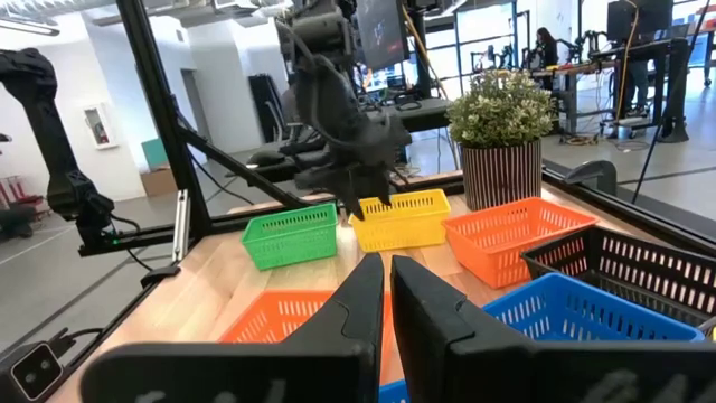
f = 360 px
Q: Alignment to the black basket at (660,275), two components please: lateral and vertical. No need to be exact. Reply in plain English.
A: Move the gripper 28 cm right and 13 cm down.
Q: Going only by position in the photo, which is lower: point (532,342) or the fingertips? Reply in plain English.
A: Point (532,342) is lower in the photo.
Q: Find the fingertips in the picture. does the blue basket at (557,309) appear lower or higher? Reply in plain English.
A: The blue basket at (557,309) is lower in the picture.
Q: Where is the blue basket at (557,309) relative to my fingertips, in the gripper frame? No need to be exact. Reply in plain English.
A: The TCP reaches the blue basket at (557,309) after a tool-frame translation of 17 cm right, 14 cm down and 17 cm forward.
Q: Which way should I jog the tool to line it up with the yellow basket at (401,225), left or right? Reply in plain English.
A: The yellow basket at (401,225)? right.
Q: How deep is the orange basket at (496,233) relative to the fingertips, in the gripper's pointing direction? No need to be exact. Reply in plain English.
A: About 36 cm, forward only.
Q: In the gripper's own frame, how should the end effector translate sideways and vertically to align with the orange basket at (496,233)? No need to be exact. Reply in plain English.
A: The alignment correction needed for the orange basket at (496,233) in gripper coordinates is 18 cm right and 16 cm down.
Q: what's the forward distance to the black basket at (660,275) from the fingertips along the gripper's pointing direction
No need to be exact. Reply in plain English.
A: That'd be 21 cm.
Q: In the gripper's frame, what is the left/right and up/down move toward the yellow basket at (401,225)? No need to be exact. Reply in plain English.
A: In the gripper's own frame, pointing the fingers straight at the yellow basket at (401,225) calls for a shift of 5 cm right and 16 cm down.
